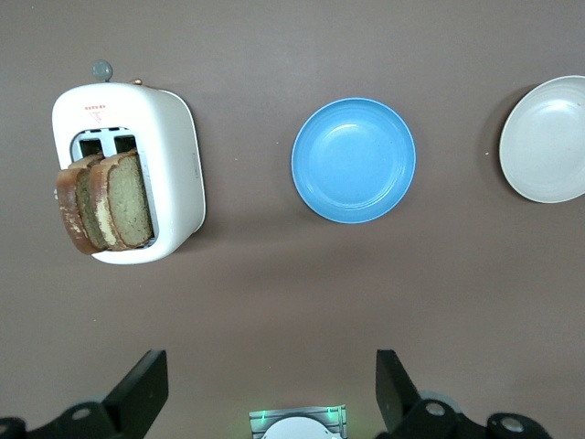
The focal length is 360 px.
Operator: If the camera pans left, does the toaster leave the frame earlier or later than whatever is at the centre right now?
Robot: later
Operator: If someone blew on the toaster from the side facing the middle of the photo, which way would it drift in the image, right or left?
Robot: left
